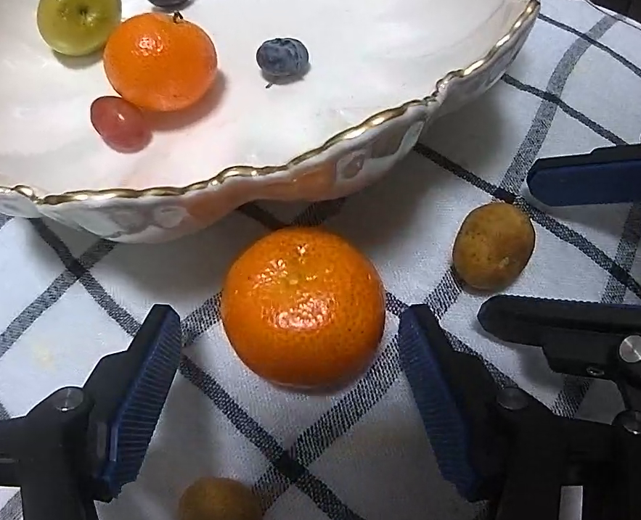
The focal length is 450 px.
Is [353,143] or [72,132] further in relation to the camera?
[72,132]

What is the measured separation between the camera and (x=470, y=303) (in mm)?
138

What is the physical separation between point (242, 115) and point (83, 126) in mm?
76

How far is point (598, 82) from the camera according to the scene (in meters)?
0.175

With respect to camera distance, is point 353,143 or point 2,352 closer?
point 353,143

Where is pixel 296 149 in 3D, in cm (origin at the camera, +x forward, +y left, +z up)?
(16.0, 0.9, 4.0)

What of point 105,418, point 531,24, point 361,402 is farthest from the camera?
point 361,402

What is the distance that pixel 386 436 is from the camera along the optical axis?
0.398ft

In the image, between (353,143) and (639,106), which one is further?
(639,106)

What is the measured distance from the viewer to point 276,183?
0.315ft

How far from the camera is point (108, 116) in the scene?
0.158 metres

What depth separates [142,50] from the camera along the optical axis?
0.143 metres

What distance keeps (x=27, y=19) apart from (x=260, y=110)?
6.25 inches

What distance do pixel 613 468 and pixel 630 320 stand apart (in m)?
0.041

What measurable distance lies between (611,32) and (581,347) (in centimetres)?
20.3

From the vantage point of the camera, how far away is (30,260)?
15.3 cm

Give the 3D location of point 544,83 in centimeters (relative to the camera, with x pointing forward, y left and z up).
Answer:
(17.7, -10.6, 7.8)

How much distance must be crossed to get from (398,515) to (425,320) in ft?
0.187

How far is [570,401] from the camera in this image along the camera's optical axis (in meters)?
0.119

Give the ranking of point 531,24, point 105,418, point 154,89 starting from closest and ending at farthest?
point 105,418 → point 531,24 → point 154,89

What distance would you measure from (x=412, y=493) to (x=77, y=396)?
91 millimetres

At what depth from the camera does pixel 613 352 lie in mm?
88

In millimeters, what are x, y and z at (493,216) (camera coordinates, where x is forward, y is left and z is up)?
(127, -52, 12)
